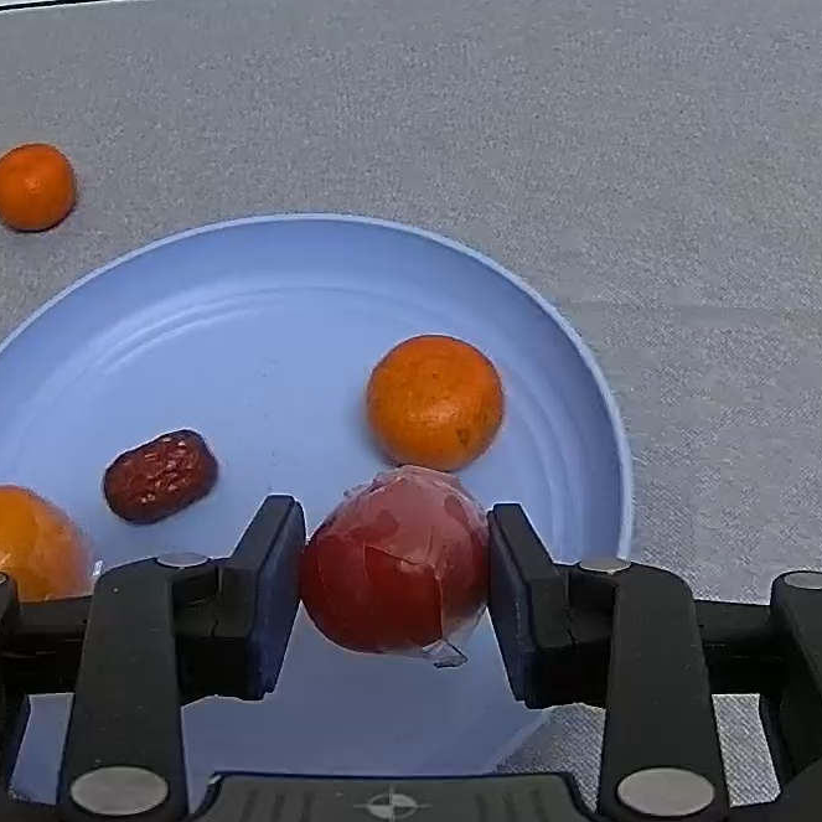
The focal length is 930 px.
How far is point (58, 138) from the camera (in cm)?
39.8
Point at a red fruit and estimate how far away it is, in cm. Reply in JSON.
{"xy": [392, 573], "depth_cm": 12.7}
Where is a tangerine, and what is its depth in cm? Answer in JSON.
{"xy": [34, 187], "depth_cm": 34.7}
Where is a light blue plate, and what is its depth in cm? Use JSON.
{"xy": [248, 332], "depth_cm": 30.0}
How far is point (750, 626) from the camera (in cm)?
8.9
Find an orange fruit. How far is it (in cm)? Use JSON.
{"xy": [434, 401], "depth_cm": 24.7}
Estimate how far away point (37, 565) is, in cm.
17.5
